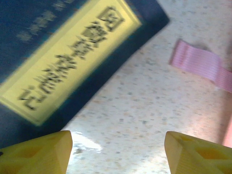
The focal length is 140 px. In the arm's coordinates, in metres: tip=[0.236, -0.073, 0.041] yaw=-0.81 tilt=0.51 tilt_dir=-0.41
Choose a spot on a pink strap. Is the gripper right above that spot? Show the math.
Pink strap: at (203, 65)
Where the gripper would land: (100, 117)
Offset right in the image ≈ 0.111 m
Offset up in the image ≈ 0.040 m
Image right, in the arm's axes = (cos(yaw), sin(yaw)) = (cos(-0.81), sin(-0.81)) = (0.689, -0.724)
Image up, in the arm's axes = (-sin(yaw), cos(yaw)) = (0.724, 0.689)
Move = offset right × image right + offset up × image up = 0.111 × (0.689, -0.724) + 0.040 × (0.724, 0.689) = (0.105, -0.053) m
Target = tip + move = (0.236, -0.073) + (0.105, -0.053) = (0.341, -0.126) m
Distance to move = √(0.105² + (-0.053)²) = 0.118 m
Lined up (within 0.02 m)? 0.118 ≥ 0.02, so no
